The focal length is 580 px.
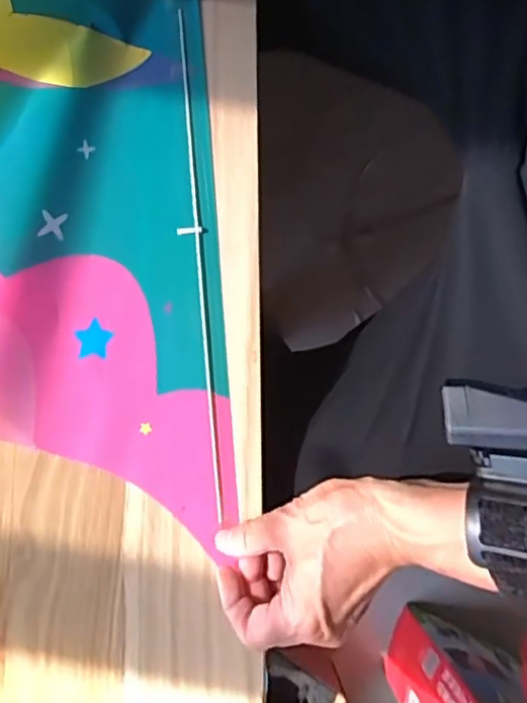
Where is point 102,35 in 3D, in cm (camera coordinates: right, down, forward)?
(-11.7, -23.1, 37.3)

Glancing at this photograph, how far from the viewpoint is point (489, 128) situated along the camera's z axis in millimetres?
427

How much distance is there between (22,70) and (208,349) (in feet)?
0.780

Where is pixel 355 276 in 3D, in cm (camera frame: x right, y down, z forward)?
(14.0, -12.9, 93.9)

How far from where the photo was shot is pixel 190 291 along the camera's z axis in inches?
15.97

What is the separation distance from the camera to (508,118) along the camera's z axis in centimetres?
41.4

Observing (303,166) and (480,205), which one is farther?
(303,166)

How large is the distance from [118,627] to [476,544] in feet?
0.761

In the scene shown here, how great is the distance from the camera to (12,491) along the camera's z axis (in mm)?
402

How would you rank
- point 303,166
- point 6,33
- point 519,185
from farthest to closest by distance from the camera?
point 303,166 → point 519,185 → point 6,33

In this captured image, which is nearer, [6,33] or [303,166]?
[6,33]

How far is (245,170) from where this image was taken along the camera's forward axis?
1.351 ft

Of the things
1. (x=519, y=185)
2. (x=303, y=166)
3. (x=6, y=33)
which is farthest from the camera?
(x=303, y=166)

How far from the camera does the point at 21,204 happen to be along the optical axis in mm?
373

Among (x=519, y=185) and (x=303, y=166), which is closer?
(x=519, y=185)

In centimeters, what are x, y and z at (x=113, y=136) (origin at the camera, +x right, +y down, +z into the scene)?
(-10.9, -15.6, 38.8)

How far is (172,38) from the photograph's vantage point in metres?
0.387

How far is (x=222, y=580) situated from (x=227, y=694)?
0.237 ft

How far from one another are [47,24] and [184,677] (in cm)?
43.9

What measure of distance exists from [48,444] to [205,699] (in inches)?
7.11

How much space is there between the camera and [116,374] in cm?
40.5

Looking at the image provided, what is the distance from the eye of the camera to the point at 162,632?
42.6cm

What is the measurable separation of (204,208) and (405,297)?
17.4 cm
